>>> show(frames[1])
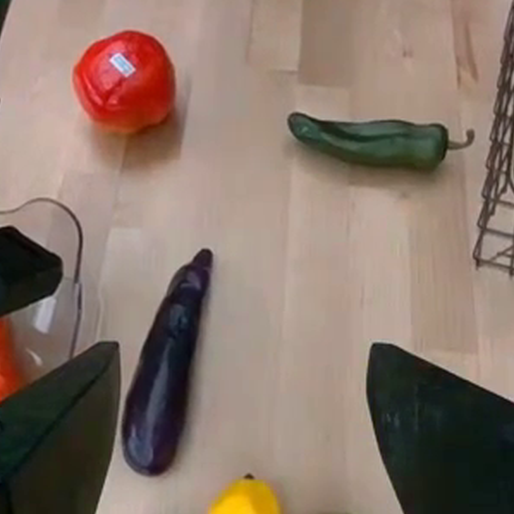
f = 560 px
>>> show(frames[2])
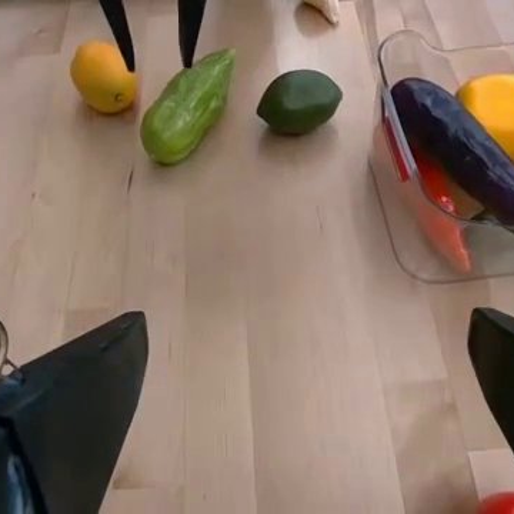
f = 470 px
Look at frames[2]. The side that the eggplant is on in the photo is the right.
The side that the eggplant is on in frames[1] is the left.
